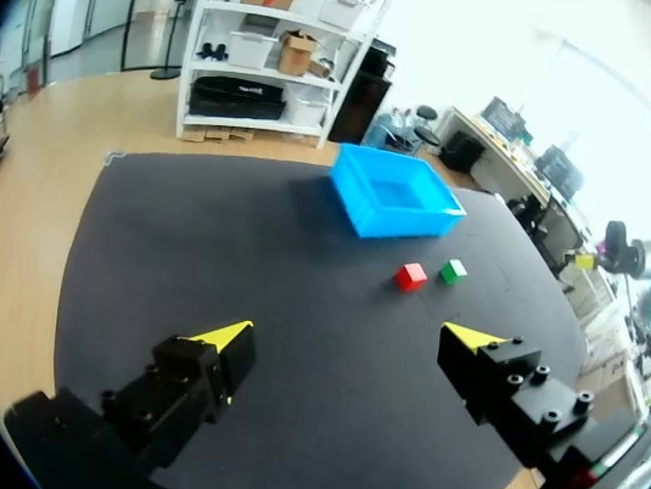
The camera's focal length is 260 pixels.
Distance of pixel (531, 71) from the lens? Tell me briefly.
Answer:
Depth: 191 centimetres.
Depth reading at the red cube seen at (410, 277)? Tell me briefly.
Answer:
Around 35 centimetres.
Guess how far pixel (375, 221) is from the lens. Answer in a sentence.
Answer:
That's 37 centimetres.
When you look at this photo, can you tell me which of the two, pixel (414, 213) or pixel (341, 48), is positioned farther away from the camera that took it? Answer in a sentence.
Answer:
That's pixel (341, 48).
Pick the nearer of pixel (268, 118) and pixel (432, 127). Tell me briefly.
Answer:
pixel (268, 118)
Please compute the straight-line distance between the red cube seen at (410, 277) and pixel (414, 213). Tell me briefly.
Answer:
roughly 10 centimetres
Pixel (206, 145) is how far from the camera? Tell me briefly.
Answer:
Around 149 centimetres.
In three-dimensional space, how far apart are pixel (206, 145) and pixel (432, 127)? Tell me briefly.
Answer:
About 230 centimetres, straight-line.
